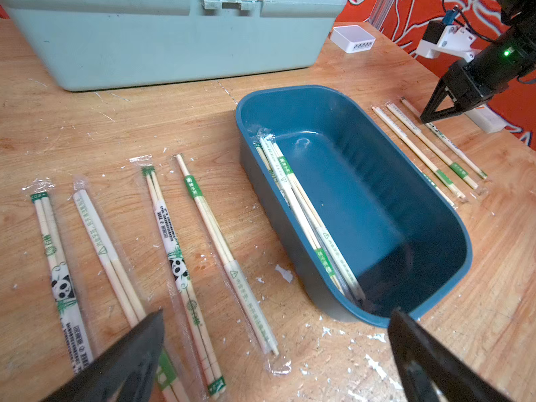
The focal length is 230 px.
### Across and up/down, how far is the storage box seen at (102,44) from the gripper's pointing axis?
18.5 cm to the left and 11.5 cm up

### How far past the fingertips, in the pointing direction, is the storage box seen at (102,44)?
22.2 cm

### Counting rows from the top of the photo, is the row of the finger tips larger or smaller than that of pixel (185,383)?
smaller

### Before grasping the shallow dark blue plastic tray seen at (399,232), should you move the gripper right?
yep

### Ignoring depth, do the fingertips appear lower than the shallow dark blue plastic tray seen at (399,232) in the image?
yep

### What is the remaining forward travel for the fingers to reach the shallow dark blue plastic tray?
15.6 cm

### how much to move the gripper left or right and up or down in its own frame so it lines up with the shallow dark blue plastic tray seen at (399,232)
14.8 cm to the right and 6.9 cm down

